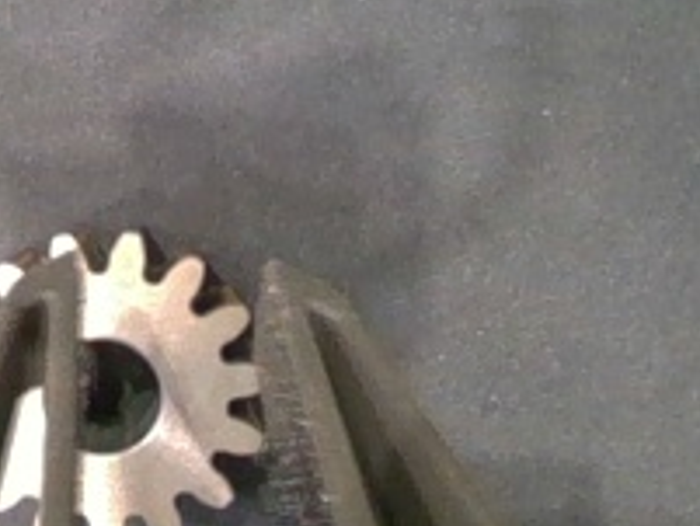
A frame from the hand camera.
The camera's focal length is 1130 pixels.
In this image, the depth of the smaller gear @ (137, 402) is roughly 15.7 cm.
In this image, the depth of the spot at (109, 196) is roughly 16.2 cm.
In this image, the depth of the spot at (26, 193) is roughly 16.0 cm.
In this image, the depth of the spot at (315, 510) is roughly 9.7 cm.
